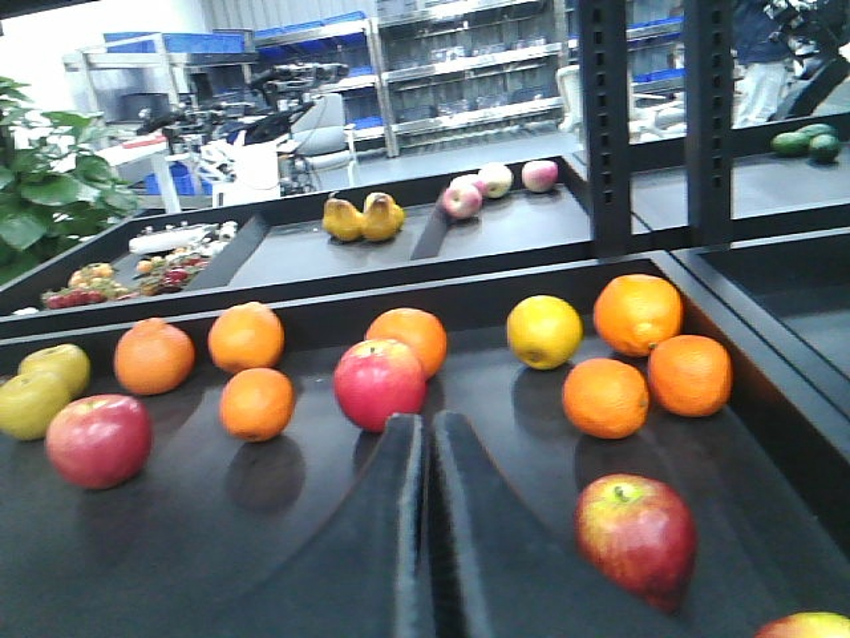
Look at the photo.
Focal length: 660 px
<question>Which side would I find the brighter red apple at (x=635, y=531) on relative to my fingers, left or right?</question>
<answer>Right</answer>
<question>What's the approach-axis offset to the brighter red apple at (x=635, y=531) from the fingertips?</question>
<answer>21.2 centimetres</answer>
